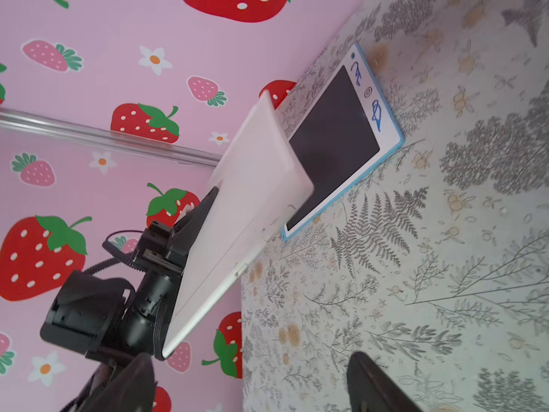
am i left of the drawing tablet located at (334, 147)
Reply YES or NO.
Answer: YES
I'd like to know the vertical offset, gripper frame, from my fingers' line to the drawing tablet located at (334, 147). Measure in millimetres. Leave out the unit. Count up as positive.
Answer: 6
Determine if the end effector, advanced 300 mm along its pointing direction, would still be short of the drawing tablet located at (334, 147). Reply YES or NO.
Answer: YES
